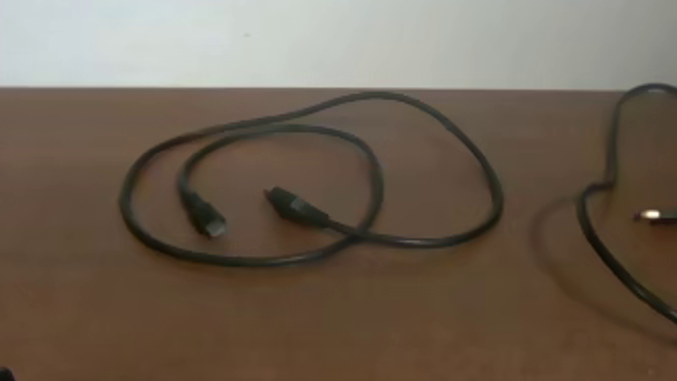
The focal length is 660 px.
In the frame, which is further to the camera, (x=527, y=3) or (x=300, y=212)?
(x=527, y=3)

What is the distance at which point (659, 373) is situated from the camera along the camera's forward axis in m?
0.324

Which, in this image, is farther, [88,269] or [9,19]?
[9,19]

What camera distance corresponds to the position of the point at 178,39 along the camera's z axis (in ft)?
1.980

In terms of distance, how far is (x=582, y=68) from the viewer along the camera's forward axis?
2.002 feet

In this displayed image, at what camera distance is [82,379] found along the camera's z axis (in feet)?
1.061

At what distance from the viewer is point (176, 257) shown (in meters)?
0.405

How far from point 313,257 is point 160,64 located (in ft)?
1.007

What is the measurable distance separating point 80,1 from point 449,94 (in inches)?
13.53

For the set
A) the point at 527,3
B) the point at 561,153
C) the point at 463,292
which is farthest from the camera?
the point at 527,3

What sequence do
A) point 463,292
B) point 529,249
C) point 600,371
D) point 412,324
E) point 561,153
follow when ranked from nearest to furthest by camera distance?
1. point 600,371
2. point 412,324
3. point 463,292
4. point 529,249
5. point 561,153

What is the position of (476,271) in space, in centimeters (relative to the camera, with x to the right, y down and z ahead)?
(8.2, 4.8, 39.2)

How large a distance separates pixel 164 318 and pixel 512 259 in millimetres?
206

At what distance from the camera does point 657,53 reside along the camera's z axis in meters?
0.600

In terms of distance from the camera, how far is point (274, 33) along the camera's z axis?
599mm

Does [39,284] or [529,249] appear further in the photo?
[529,249]

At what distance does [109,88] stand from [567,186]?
425mm

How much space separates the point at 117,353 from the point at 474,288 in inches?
7.71

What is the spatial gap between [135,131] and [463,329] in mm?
334

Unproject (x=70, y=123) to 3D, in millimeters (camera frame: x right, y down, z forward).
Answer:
(-229, -58, 566)

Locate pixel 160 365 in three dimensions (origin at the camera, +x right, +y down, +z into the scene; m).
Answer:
(-0.088, 0.087, 0.332)

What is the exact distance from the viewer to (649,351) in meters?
0.336

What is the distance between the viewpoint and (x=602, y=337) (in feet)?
1.135
